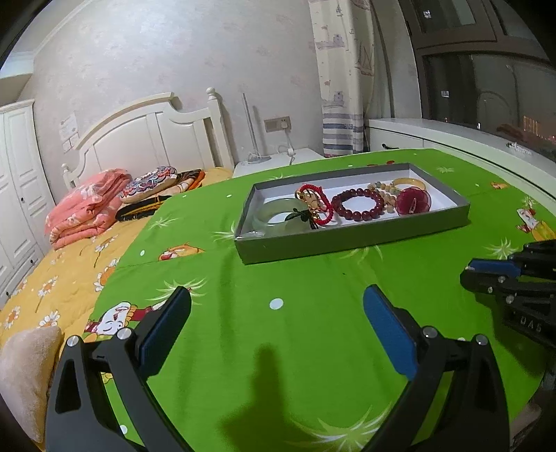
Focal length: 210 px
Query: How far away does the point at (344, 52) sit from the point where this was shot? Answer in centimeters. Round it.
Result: 82 centimeters
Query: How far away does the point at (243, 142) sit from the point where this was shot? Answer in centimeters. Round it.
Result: 136 centimeters
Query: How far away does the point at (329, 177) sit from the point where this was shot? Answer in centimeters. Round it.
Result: 35 centimeters
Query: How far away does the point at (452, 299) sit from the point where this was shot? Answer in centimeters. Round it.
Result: 13 centimeters
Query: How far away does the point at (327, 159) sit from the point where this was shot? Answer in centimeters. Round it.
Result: 51 centimeters
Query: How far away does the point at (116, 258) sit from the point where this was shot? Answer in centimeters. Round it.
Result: 63 centimeters
